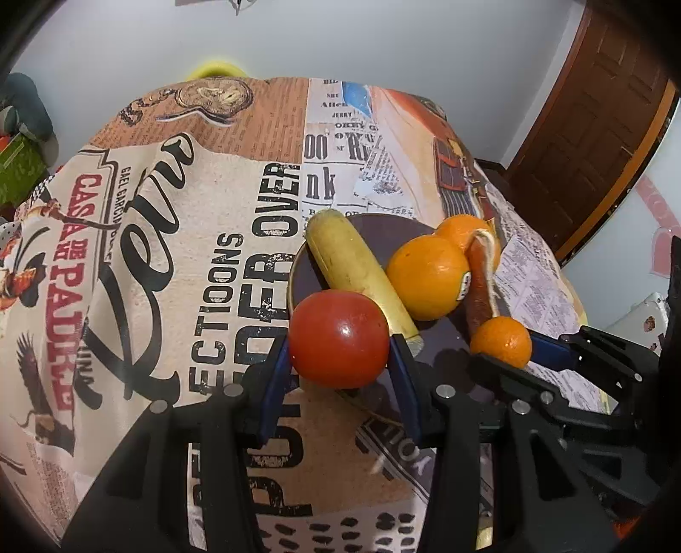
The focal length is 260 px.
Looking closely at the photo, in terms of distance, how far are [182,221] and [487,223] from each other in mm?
349

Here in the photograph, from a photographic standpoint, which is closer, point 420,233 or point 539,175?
point 420,233

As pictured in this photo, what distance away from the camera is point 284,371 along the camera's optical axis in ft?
0.318

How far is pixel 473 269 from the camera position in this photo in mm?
161

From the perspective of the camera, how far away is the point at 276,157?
286 millimetres

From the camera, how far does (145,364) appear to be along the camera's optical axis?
5.07 inches

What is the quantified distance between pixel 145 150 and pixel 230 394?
1.007 ft

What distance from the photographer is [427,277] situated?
0.158 m

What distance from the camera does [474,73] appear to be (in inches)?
40.90

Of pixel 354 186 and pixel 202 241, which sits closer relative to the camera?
pixel 202 241

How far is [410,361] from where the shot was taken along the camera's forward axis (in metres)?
0.093

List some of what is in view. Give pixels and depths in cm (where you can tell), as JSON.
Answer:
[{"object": "tangerine", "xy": [500, 341], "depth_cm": 11.2}, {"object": "brown door", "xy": [596, 141]}, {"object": "red tomato", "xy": [339, 339], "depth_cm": 10.0}, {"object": "dark round plate", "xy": [307, 272], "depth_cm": 17.9}, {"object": "printed newspaper-style cloth", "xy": [170, 255], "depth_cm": 18.2}]

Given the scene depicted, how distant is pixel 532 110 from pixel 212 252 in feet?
7.437

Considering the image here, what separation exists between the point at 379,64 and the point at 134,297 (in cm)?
133.2

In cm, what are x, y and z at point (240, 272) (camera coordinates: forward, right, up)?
(18.7, -7.6, 0.1)

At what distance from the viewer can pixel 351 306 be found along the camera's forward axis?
0.109m

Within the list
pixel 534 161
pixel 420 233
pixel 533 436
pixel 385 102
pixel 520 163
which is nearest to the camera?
pixel 533 436

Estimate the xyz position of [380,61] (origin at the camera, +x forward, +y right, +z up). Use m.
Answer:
(0.928, 0.186, 1.009)
